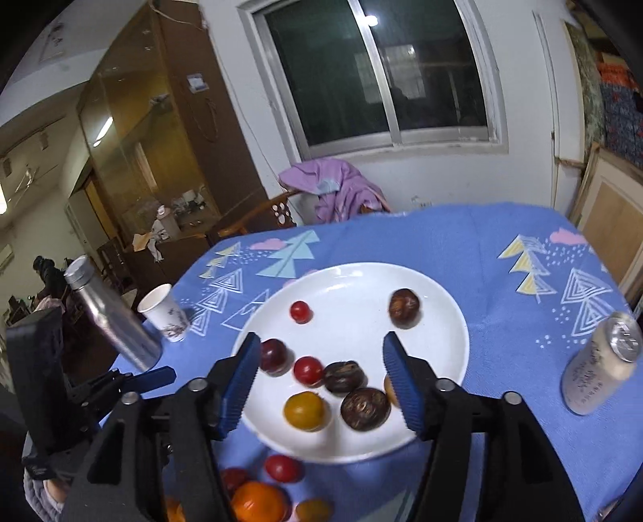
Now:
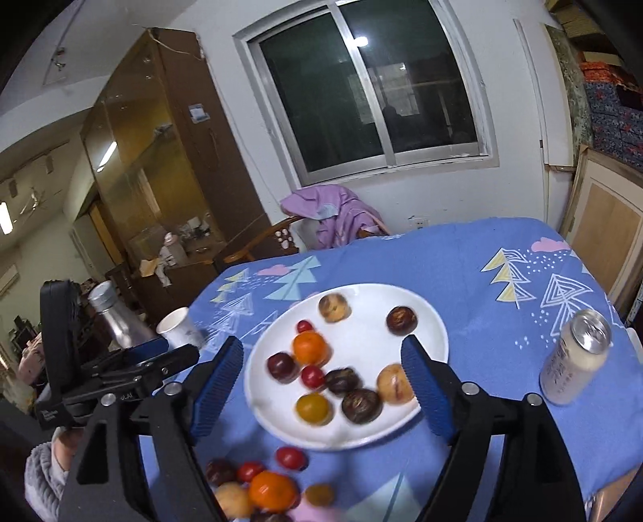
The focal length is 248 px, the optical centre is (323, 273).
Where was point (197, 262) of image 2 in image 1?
[190, 235]
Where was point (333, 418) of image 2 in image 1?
[329, 422]
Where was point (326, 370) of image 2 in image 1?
[324, 363]
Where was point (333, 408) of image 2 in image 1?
[329, 411]
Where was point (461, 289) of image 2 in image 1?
[478, 276]
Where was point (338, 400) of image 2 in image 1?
[337, 401]
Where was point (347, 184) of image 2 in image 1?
[350, 160]
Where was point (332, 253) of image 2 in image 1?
[332, 228]
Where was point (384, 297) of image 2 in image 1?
[392, 279]
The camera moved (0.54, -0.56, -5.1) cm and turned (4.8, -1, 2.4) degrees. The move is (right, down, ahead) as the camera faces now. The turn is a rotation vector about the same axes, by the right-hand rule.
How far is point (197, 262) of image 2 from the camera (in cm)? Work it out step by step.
In image 1: (190, 235)
Lens distortion: too large to triangulate
Estimated depth ~ 114.3 cm
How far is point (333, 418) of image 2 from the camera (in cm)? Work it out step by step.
In image 1: (329, 422)
Lens distortion: too large to triangulate
Estimated depth ~ 24.3 cm
